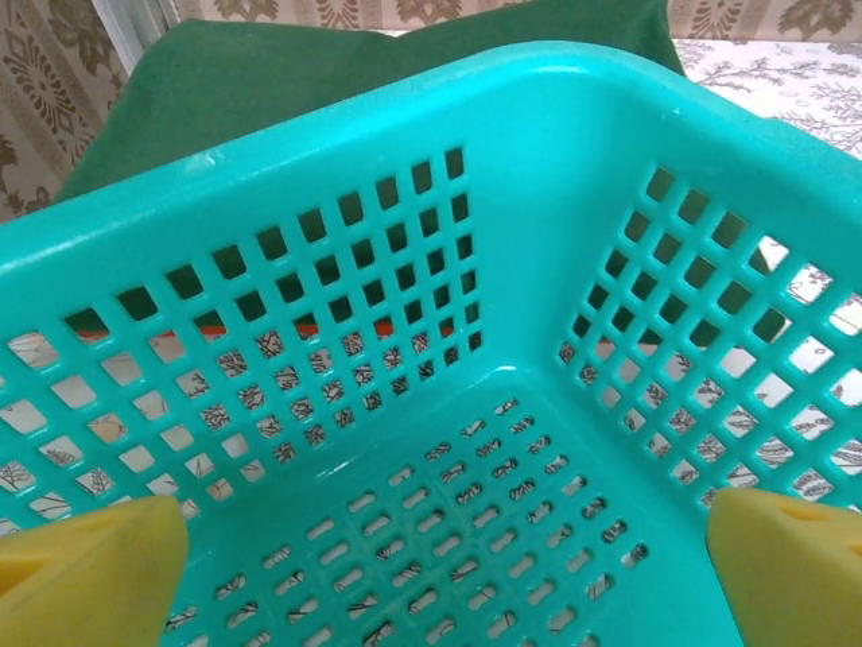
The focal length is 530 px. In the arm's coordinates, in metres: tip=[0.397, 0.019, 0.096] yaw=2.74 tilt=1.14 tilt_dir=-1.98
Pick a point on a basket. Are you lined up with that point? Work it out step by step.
Basket: pixel (414, 322)
Spot straight below the gripper: (445, 612)
Error right in the image ≈ -0.009 m
Error up in the image ≈ 0.080 m
Image right, in the arm's axes = (cos(yaw), sin(yaw)) = (cos(2.74), sin(2.74)) = (-0.920, 0.391)
Image up, in the arm's axes = (-sin(yaw), cos(yaw)) = (-0.391, -0.920)
Move = error right × image right + error up × image up = -0.009 × (-0.920, 0.391) + 0.080 × (-0.391, -0.920) = (-0.023, -0.077) m
New position = tip + move = (0.397, 0.019) + (-0.023, -0.077) = (0.374, -0.058) m
Distance to move = √((-0.023)² + (-0.077)²) = 0.080 m
Lined up (within 0.02 m)? 0.080 ≥ 0.02, so no
